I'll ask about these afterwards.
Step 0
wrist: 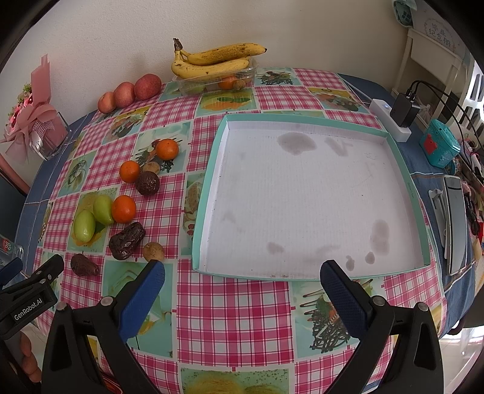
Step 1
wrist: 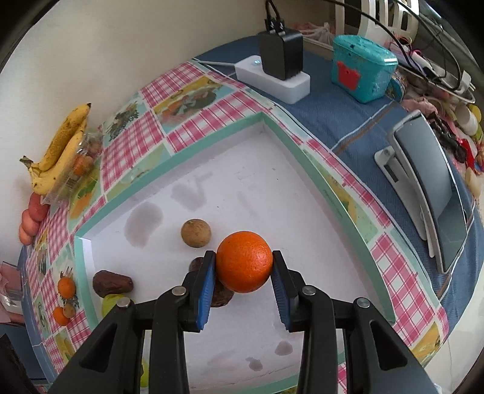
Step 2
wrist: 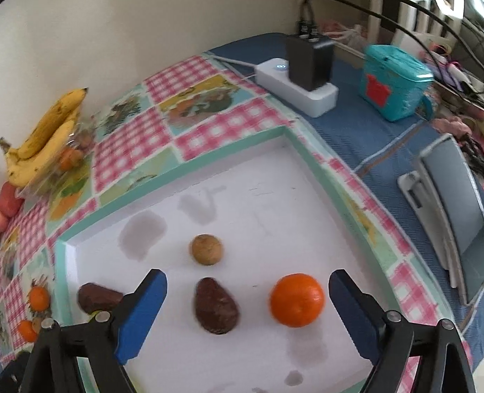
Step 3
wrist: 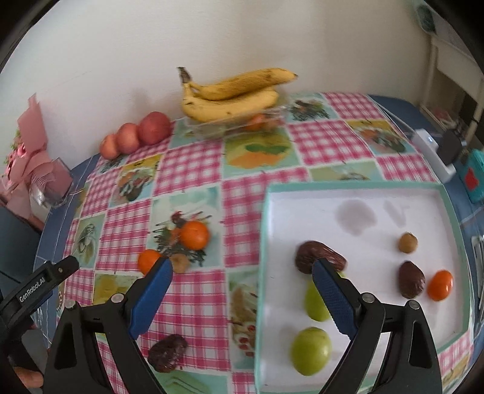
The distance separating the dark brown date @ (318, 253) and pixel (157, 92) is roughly 0.466 m.
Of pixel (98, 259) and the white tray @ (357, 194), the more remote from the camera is pixel (98, 259).
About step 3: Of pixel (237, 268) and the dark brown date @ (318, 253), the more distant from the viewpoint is pixel (237, 268).
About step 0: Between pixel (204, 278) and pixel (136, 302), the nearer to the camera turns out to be pixel (136, 302).
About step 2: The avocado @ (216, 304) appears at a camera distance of 0.128 m.
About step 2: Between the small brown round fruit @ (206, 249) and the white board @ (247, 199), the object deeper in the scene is the white board.
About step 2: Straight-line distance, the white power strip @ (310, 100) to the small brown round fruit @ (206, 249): 0.196 m.
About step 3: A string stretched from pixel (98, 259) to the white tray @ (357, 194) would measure 0.420 m.
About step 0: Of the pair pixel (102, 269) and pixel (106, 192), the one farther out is pixel (106, 192).
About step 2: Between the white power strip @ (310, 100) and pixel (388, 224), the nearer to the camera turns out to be pixel (388, 224).
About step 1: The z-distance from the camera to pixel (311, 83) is 0.216 m.
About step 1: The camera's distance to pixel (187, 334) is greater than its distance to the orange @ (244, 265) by 0.049 m.
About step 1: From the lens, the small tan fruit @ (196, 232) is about 0.147 m away.
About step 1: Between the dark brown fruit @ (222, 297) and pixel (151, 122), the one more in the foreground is the dark brown fruit @ (222, 297).
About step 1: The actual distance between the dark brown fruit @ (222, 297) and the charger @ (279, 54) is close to 0.246 m.
